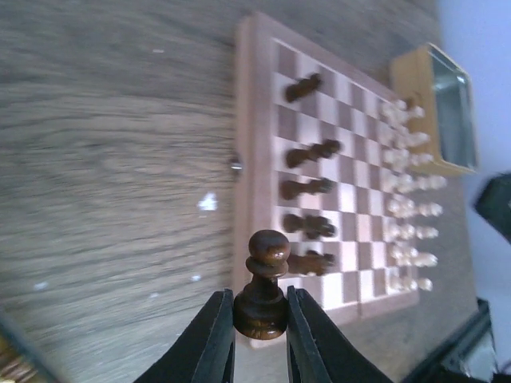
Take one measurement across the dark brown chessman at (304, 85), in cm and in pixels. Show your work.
True size ~ 3.7 cm
Endpoints: (285, 96), (320, 78)
Size in the image = sqrt((320 - 285)**2 + (96 - 78)**2) = 39 px
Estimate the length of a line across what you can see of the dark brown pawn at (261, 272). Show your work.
True size ~ 2.9 cm
Endpoints: (259, 339), (263, 230)
Size in the image = sqrt((263 - 259)**2 + (339 - 230)**2) = 109 px
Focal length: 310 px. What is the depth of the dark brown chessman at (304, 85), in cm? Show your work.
Distance = focal length * true size / size in the image = 310 * 3.7 / 39 = 29.4 cm
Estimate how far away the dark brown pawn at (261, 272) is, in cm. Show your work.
Distance = focal length * true size / size in the image = 310 * 2.9 / 109 = 8.2 cm
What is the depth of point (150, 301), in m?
0.22
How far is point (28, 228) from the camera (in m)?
0.18
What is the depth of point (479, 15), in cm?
66.5
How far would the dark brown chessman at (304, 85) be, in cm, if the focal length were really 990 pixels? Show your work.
Distance = focal length * true size / size in the image = 990 * 3.7 / 39 = 93.9 cm
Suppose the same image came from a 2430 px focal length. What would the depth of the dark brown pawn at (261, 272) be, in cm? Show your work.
Distance = focal length * true size / size in the image = 2430 * 2.9 / 109 = 64.7 cm
